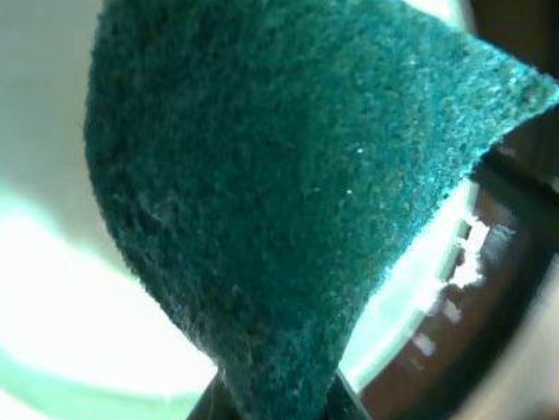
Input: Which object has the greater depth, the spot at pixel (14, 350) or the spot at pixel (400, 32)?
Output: The spot at pixel (14, 350)
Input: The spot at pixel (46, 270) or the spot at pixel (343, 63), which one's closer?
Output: The spot at pixel (343, 63)
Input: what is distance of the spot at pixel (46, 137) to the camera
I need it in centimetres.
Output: 11.8 cm
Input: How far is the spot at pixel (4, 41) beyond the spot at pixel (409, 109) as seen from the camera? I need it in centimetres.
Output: 3.6 cm
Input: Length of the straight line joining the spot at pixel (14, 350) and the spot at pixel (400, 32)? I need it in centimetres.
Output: 12.6 cm
